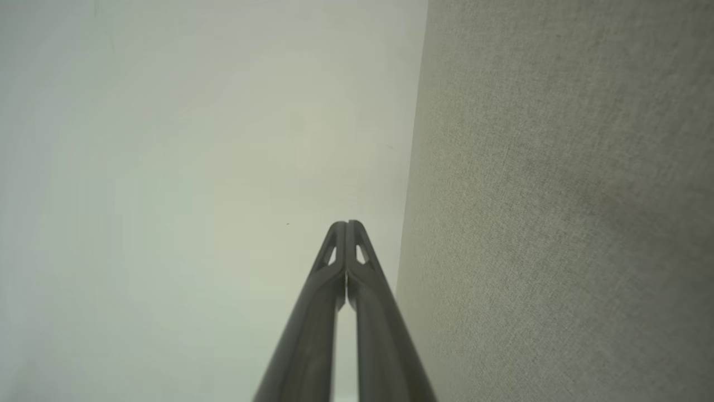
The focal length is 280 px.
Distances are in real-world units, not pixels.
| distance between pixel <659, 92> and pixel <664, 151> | 2.4 centimeters |
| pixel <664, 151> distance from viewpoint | 10.2 centimeters |
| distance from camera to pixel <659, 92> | 10.2 centimeters |
